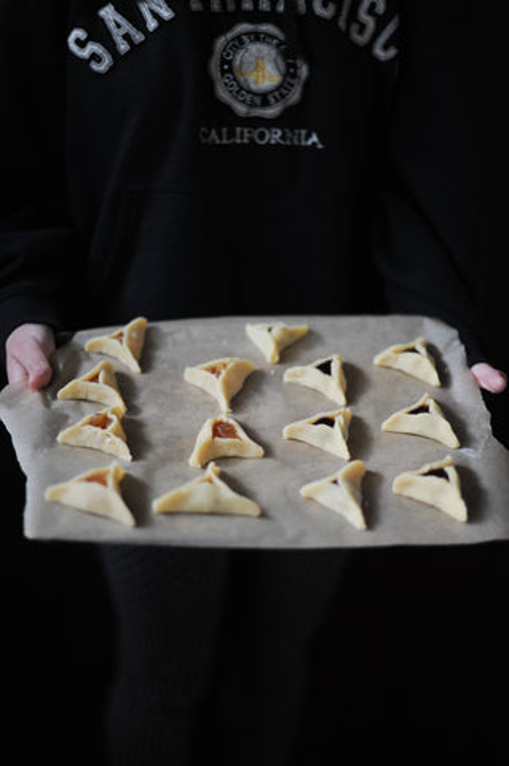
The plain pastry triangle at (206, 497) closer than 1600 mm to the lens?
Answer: yes
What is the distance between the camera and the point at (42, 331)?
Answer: about 1070 mm
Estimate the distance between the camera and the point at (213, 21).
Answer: about 1039 mm
